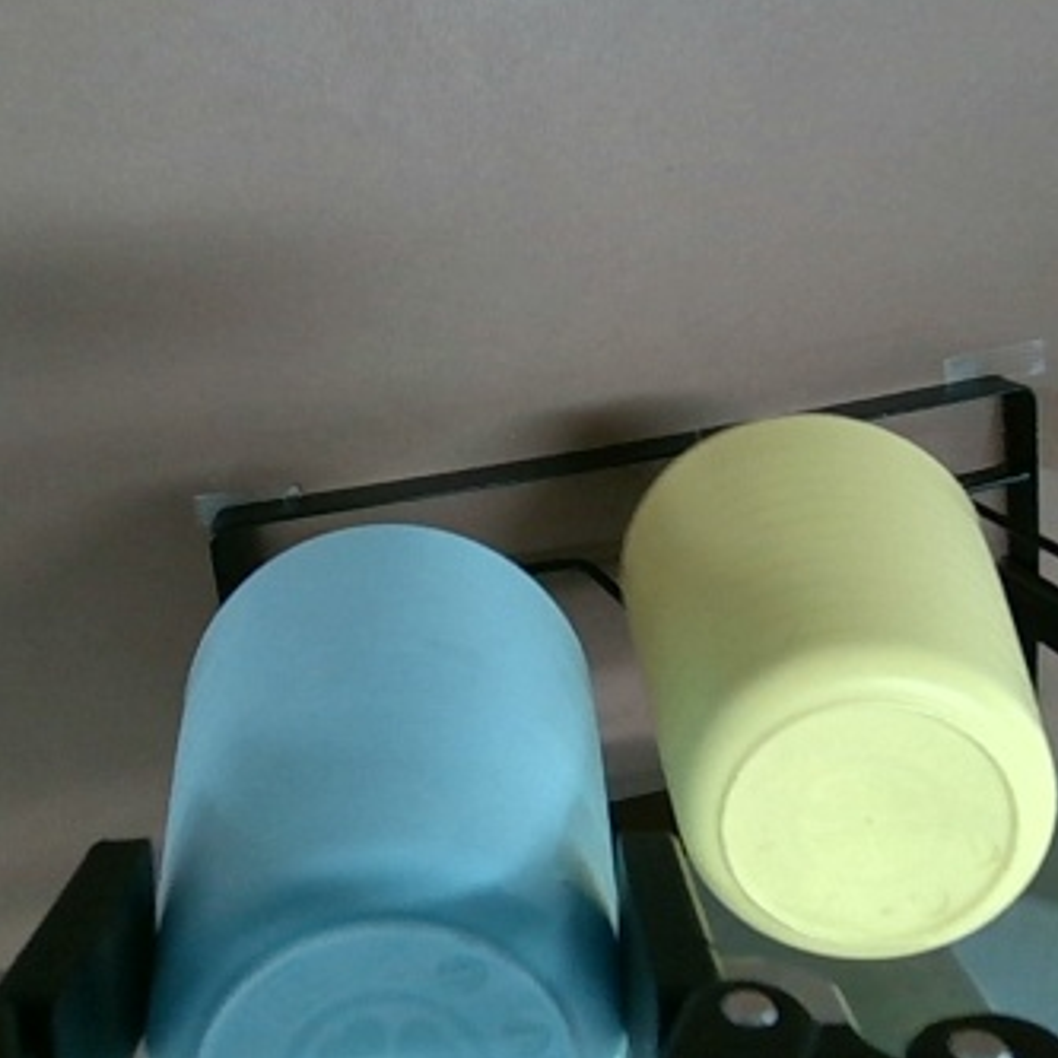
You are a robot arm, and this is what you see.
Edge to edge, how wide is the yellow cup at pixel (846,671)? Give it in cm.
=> Maybe 6.1 cm.
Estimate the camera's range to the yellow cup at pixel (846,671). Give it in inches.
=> I'd estimate 7.3 in.
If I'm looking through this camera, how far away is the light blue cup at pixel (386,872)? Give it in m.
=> That's 0.135 m.
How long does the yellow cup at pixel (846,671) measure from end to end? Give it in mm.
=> That's around 102 mm.
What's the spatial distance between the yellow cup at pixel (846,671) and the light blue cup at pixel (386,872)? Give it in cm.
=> Estimated: 8.4 cm.
